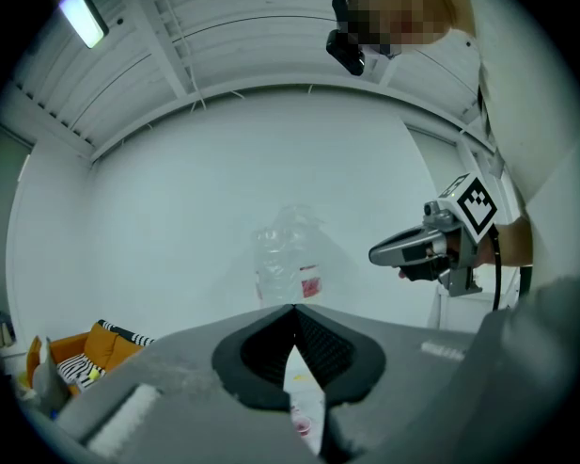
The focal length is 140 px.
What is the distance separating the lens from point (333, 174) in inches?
33.96

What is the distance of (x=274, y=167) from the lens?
2.900ft

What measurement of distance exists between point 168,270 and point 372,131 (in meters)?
1.878

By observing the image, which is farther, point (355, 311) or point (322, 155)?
point (322, 155)

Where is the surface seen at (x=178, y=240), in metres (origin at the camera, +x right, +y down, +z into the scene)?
(-0.778, 0.060, 0.838)

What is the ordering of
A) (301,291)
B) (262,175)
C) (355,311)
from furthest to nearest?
(262,175) > (355,311) > (301,291)

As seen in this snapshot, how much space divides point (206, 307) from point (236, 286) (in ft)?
0.882

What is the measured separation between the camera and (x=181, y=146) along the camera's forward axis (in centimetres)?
94.9

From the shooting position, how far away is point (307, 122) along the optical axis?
3.049ft

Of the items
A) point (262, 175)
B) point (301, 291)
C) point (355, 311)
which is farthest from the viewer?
point (262, 175)

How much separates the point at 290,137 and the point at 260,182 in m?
0.406

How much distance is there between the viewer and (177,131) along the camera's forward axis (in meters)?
0.980

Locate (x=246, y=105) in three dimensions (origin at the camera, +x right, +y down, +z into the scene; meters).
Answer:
(-0.383, -1.120, 0.984)

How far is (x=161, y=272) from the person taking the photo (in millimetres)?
809

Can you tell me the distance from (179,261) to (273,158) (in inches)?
37.54

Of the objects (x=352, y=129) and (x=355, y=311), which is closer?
(x=355, y=311)

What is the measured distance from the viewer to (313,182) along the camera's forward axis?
860mm

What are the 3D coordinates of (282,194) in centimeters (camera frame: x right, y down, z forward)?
(-4.6, -23.2, 85.6)

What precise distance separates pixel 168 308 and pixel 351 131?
74.86 inches

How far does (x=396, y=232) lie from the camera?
795mm

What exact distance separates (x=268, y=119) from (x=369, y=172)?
2.877 ft

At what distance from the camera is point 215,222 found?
2.781ft
